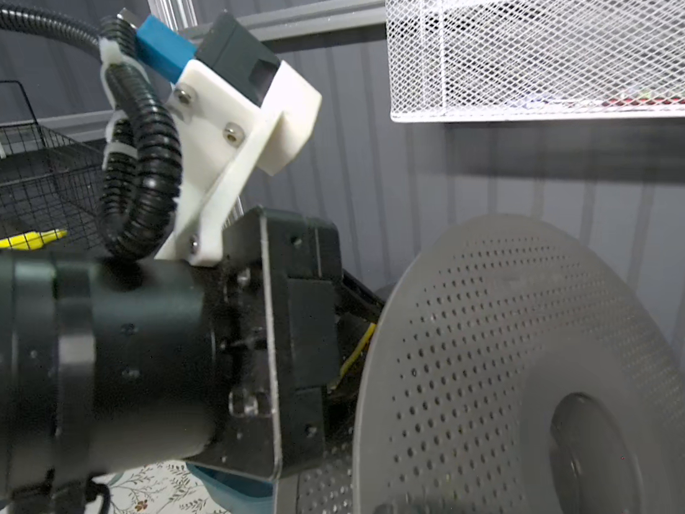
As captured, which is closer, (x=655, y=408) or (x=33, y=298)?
(x=33, y=298)

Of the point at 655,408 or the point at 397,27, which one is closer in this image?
the point at 655,408

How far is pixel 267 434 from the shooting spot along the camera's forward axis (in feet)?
0.34

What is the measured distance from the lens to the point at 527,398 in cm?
12.4

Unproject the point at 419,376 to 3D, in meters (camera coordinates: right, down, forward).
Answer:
(0.021, 0.030, 0.107)

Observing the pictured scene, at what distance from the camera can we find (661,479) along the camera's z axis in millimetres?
141

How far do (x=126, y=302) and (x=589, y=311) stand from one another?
0.540 feet

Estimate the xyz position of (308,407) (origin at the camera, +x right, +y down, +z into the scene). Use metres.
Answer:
(-0.008, 0.036, 0.105)

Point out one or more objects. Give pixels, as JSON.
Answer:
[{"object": "white mesh basket", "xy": [664, 31]}]

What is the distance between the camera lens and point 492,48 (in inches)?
13.46

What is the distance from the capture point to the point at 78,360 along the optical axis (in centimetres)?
10.0

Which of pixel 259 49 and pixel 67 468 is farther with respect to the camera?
pixel 259 49

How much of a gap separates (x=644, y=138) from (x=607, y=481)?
38.7 cm

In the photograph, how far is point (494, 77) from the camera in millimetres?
349

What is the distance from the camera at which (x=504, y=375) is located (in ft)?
0.41

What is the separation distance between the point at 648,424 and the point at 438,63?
315 mm

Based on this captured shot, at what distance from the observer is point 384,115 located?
56.9 cm

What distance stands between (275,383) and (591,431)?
0.398ft
